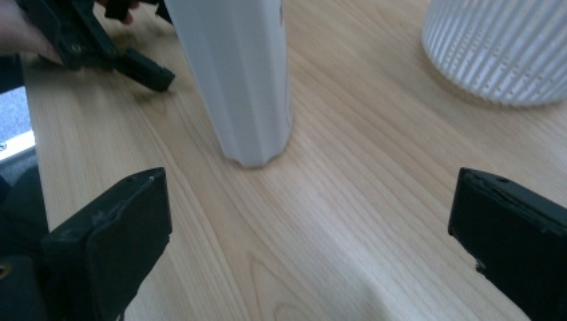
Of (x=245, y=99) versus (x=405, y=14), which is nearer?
(x=245, y=99)

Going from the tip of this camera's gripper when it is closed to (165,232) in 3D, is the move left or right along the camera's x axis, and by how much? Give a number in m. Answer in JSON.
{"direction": "left", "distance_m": 0.041}

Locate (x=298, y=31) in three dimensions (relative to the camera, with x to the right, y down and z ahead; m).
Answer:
(0.017, -0.130, 0.289)

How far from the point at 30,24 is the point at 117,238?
24.9 centimetres

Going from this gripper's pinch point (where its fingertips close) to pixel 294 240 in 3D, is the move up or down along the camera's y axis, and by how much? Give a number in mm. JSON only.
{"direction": "down", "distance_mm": 37}

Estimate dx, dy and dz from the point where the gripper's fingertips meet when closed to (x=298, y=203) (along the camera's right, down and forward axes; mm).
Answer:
(1, 18, 69)

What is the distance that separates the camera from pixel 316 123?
0.716 feet

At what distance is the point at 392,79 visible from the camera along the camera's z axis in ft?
0.781

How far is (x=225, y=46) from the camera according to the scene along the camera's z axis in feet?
0.422

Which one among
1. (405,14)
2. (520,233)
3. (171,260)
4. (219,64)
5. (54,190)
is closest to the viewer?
(520,233)

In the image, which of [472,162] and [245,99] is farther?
[472,162]

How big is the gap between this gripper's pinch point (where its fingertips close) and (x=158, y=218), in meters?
0.055

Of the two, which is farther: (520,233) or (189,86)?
(189,86)

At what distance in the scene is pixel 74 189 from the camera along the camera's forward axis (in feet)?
0.676

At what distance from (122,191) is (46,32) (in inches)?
8.57

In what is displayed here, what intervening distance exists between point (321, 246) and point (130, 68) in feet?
0.649

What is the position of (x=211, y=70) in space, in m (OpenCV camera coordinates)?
(-0.034, -0.044, 0.140)

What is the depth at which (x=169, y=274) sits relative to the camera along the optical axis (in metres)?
0.164

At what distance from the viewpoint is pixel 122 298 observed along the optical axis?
0.063 metres

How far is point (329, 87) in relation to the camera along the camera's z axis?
239 millimetres

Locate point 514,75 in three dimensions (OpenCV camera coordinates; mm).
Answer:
(152, -56, 189)

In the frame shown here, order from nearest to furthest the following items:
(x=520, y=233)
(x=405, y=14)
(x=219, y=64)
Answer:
1. (x=520, y=233)
2. (x=219, y=64)
3. (x=405, y=14)

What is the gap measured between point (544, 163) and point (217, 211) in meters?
0.210

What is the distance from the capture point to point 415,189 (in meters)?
0.180

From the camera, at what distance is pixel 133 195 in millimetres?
67

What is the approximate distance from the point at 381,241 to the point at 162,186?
0.423ft

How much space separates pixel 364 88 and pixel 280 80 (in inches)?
4.07
